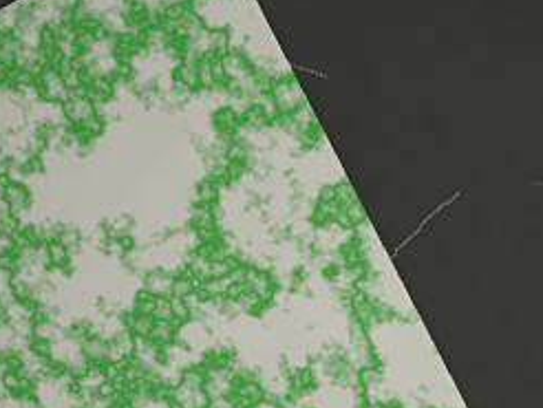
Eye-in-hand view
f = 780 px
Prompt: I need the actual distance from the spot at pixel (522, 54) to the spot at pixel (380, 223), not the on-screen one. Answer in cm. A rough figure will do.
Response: 5 centimeters

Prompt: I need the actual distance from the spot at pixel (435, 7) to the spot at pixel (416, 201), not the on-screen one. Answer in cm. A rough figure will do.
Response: 5 centimeters

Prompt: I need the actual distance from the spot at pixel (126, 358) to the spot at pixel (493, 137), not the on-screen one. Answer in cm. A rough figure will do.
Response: 11 centimeters

